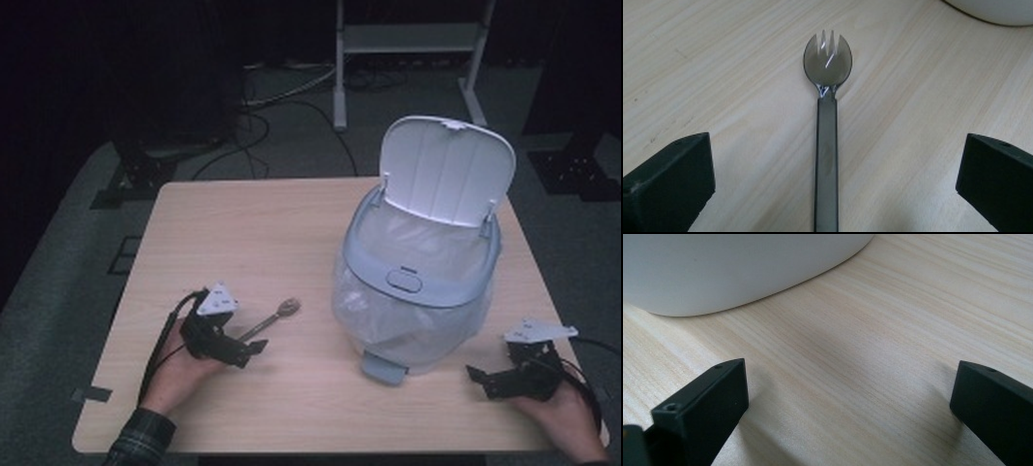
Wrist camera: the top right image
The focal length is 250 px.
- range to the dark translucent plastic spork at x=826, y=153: 132 millimetres
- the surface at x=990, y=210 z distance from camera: 75 millimetres
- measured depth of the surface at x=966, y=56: 177 millimetres
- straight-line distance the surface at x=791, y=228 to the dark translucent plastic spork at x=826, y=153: 41 millimetres
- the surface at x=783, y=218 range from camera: 117 millimetres
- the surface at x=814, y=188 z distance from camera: 125 millimetres
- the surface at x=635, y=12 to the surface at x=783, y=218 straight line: 198 millimetres
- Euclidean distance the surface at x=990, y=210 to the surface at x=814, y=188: 74 millimetres
